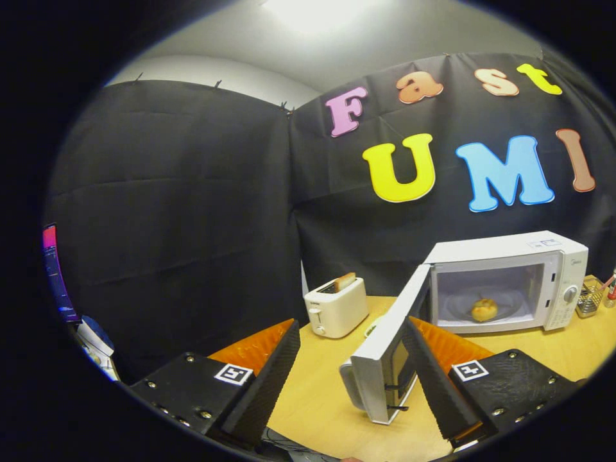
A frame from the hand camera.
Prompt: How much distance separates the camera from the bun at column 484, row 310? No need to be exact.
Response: 33cm

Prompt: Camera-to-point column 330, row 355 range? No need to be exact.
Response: 45cm

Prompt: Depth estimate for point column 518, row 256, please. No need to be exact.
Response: 25cm

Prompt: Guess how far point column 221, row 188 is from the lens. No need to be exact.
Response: 82cm

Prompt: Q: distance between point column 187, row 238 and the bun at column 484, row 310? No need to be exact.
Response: 97cm

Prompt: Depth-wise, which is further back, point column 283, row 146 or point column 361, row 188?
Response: Point column 283, row 146

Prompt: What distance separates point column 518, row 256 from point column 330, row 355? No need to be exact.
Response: 52cm

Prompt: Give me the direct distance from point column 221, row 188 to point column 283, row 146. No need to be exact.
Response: 45cm

